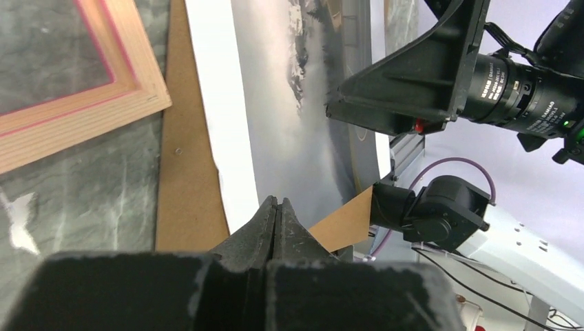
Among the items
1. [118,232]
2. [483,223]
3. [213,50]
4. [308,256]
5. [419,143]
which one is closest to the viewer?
[308,256]

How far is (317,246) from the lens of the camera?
8.6cm

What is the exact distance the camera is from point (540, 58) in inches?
9.54

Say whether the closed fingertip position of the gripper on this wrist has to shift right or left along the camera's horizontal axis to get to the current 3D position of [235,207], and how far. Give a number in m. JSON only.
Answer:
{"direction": "left", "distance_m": 0.039}

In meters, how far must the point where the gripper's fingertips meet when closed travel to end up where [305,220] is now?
0.169

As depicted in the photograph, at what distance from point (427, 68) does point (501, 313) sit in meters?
0.727

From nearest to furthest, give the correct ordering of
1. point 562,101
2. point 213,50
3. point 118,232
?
point 118,232, point 213,50, point 562,101

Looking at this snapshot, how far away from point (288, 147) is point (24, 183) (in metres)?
0.188

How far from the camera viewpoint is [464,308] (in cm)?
69.8

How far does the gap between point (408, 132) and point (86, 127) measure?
0.262 m

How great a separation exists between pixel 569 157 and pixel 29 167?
1.227 feet

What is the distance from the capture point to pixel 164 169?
191 millimetres

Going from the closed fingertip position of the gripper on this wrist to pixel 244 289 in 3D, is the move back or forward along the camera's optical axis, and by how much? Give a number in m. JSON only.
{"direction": "back", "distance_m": 0.103}

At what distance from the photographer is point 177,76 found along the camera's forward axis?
7.35 inches

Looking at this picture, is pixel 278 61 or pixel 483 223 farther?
pixel 483 223

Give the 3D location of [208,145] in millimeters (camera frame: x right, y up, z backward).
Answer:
(-59, 15, -213)

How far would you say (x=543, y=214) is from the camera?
551 millimetres

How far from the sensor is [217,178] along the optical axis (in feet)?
0.733

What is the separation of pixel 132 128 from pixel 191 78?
0.161 feet

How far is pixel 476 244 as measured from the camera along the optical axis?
0.341 meters

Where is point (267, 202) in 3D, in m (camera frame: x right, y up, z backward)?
(-0.011, -0.016, -0.134)

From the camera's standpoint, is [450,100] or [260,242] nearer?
[260,242]

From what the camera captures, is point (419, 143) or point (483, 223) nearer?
point (483, 223)

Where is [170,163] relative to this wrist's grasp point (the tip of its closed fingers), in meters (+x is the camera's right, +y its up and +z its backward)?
(-0.072, 0.020, -0.043)

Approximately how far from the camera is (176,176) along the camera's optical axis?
196 millimetres

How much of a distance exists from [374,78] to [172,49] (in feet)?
0.467

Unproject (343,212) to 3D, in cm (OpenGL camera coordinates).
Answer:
(6.5, -5.6, -36.8)
